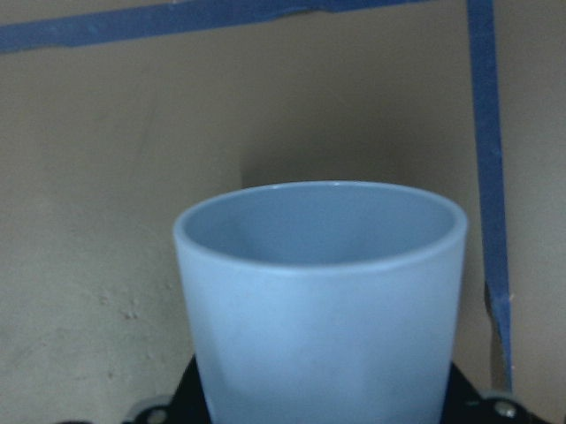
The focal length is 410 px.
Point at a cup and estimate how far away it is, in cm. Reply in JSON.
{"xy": [321, 284], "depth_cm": 10.1}
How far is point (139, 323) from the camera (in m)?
0.158
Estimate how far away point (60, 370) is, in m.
0.158
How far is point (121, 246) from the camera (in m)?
0.152
